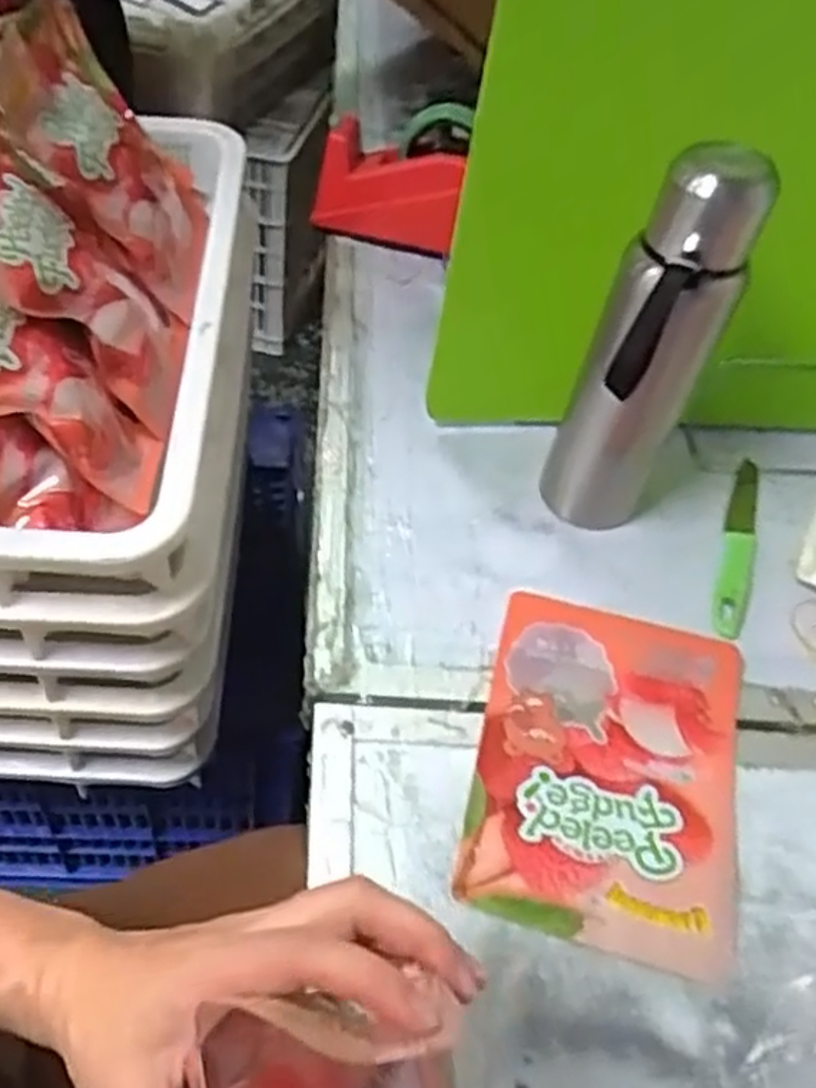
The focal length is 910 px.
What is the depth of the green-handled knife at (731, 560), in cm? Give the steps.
Edges: (752, 461), (725, 638)
Actual size parallel to the image plane ≈ 13.7 cm
Size in the image = √((752 - 725)² + (638 - 461)²) = 179 px
Distance = focal length × actual size / size in the image = 910 × 13.7 / 179 = 69.6 cm
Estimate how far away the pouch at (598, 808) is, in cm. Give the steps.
Edges: (596, 608), (596, 949)
Actual size parallel to the image plane ≈ 21.5 cm
Size in the image = 949 - 608 = 341 px
Distance = focal length × actual size / size in the image = 910 × 21.5 / 341 = 57.4 cm
